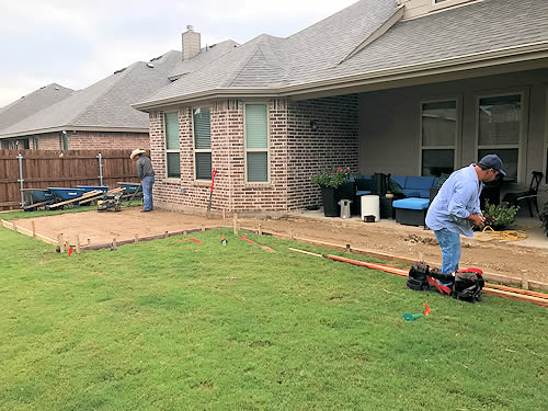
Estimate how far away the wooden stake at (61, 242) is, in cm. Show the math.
Edges: (61, 232), (60, 253)
True size ~ 33.4 cm
Apparent size = sqrt((61 - 60)**2 + (253 - 232)**2) = 21 px
Focal length ~ 460 px
Distance = focal length * true size / apparent size = 460 * 33.4 / 21 = 731.6 cm
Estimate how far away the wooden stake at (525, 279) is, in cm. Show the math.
Edges: (524, 269), (525, 289)
True size ~ 22.0 cm
Apparent size = sqrt((525 - 524)**2 + (289 - 269)**2) = 20 px
Distance = focal length * true size / apparent size = 460 * 22.0 / 20 = 506.0 cm
